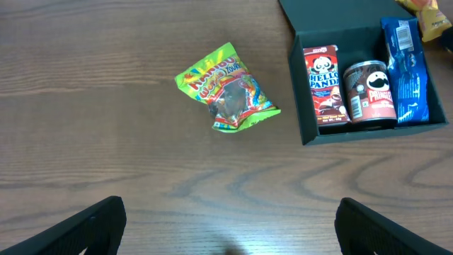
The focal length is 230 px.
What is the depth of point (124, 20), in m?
0.513
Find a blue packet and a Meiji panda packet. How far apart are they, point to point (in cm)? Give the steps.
Blue packet: pixel (406, 66), depth ≈ 36.3 cm
Meiji panda packet: pixel (321, 61), depth ≈ 39.9 cm
Difference across the image ≈ 12.3 cm
Depth difference = 39.9 - 36.3 = 3.6 cm
Distance = √(difference across the image² + depth difference²) = √(12.3² + 3.6²) = 12.8 cm
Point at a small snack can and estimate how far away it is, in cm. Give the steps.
Position in the image: (371, 107)
Opposite edges: (362, 62), (375, 124)
Size in pixels = √((375 - 362)² + (124 - 62)²) = 63 px
True size ≈ 10.6 cm
Distance from the camera = focal length · true size / size in pixels = 230 · 10.6 / 63 = 38.7 cm
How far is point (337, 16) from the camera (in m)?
0.411
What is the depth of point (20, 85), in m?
0.490
